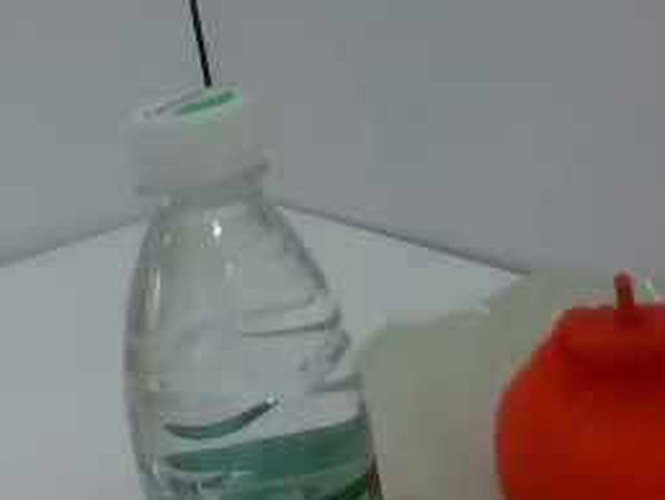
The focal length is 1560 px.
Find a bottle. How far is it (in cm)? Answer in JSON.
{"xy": [240, 385], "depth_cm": 37.0}
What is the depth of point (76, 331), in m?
0.780
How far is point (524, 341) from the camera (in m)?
0.542
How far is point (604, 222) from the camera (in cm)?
67.8
